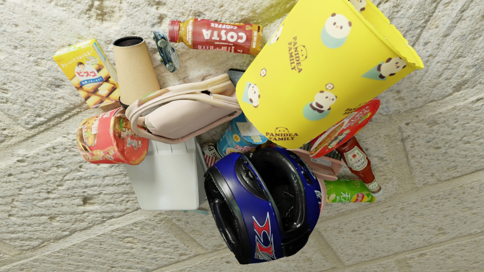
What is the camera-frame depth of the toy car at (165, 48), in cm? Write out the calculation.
Edge pixels: (159, 29), (173, 72)
True size parallel to the image plane ≈ 8.9 cm
Apparent size = sqrt((173 - 159)^2 + (72 - 29)^2) = 45 px
Focal length ≈ 350 px
Depth = focal length * true size / apparent size = 350 * 8.9 / 45 = 69.2 cm
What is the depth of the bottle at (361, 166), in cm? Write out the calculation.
Edge pixels: (344, 142), (380, 194)
True size parallel to the image plane ≈ 16.5 cm
Apparent size = sqrt((380 - 344)^2 + (194 - 142)^2) = 63 px
Depth = focal length * true size / apparent size = 350 * 16.5 / 63 = 91.7 cm
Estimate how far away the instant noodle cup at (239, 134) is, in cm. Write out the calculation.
Edge pixels: (221, 157), (254, 126)
True size parallel to the image plane ≈ 10.7 cm
Apparent size = sqrt((254 - 221)^2 + (157 - 126)^2) = 45 px
Depth = focal length * true size / apparent size = 350 * 10.7 / 45 = 83.2 cm
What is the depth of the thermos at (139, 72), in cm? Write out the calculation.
Edge pixels: (120, 38), (140, 98)
True size parallel to the image plane ≈ 12.9 cm
Apparent size = sqrt((140 - 120)^2 + (98 - 38)^2) = 63 px
Depth = focal length * true size / apparent size = 350 * 12.9 / 63 = 71.7 cm
